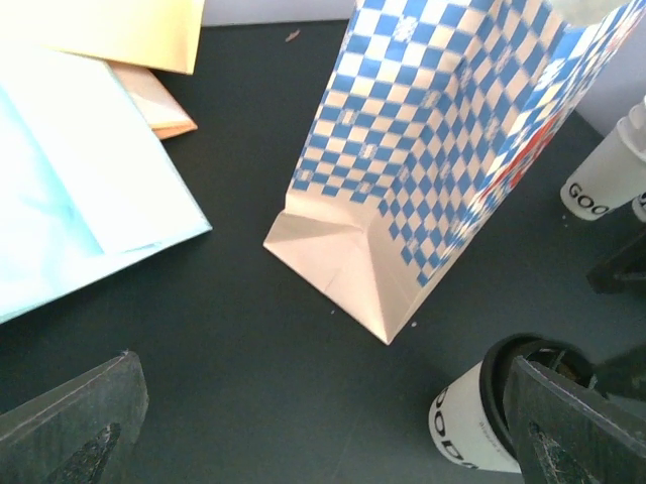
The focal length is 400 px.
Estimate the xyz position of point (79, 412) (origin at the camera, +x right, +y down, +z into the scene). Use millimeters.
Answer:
(-44, 30, 71)

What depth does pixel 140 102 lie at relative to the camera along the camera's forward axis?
41.3 cm

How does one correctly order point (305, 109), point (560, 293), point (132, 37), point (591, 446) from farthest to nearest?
point (305, 109), point (560, 293), point (132, 37), point (591, 446)

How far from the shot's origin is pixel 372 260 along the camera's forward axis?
0.34 meters

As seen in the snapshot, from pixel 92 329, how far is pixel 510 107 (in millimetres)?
325

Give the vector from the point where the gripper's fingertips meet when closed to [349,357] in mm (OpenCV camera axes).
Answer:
(21, 65, 250)

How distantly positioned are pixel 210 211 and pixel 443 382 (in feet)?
0.90

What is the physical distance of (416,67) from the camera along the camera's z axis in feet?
0.72

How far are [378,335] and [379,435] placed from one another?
8.3cm

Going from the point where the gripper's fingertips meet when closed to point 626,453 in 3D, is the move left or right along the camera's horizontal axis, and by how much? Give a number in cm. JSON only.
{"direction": "right", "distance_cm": 4.4}

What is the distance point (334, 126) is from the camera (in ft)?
0.82

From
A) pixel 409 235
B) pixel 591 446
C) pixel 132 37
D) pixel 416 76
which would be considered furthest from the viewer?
pixel 132 37

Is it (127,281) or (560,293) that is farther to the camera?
(560,293)

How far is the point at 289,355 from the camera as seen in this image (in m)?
0.34

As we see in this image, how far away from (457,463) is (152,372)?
0.25 meters

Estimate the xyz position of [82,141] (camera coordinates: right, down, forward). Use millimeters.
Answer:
(-199, -85, 321)

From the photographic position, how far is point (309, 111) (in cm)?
50.6

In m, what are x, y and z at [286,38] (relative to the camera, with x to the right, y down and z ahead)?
(-0.057, -0.304, 0.581)

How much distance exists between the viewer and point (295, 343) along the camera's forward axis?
341mm

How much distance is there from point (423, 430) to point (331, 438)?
0.08 metres

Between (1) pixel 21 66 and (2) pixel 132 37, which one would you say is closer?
(1) pixel 21 66

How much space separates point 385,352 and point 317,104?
33.0 centimetres

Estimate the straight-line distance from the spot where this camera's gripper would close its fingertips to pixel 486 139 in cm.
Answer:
15.8

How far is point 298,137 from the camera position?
1.559 ft

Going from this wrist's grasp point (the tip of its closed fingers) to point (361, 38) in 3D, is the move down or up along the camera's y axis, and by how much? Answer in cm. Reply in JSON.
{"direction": "up", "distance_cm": 14.0}

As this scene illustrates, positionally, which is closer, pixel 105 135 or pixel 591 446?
pixel 591 446

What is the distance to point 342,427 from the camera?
314mm
